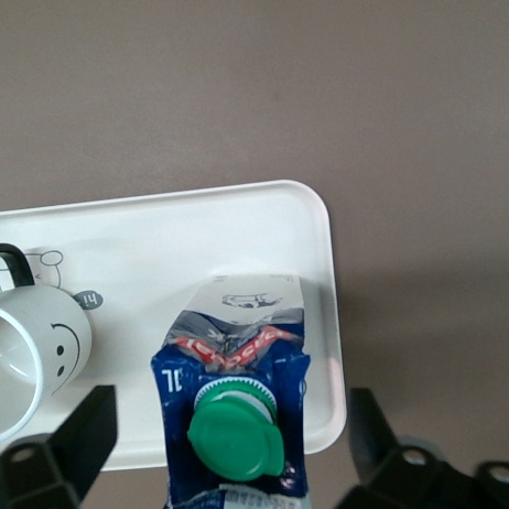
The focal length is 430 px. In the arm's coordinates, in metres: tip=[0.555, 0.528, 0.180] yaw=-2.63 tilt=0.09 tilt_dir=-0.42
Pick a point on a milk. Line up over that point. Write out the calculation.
Milk: at (233, 403)
Where the gripper would land: (236, 401)
Error right in the image ≈ 0.001 m
Error up in the image ≈ 0.006 m
Image right, in the arm's axes = (cos(yaw), sin(yaw)) = (cos(-2.63), sin(-2.63)) = (-0.872, -0.490)
Image up, in the arm's axes = (-sin(yaw), cos(yaw)) = (0.490, -0.872)
Move = error right × image right + error up × image up = 0.001 × (-0.872, -0.490) + 0.006 × (0.490, -0.872) = (0.002, -0.006) m
Goal = tip + move = (0.555, 0.528) + (0.002, -0.006) = (0.557, 0.522) m
Distance to move = √(0.002² + (-0.006)²) = 0.006 m
Lined up already (within 0.02 m)? 0.006 < 0.02, so yes
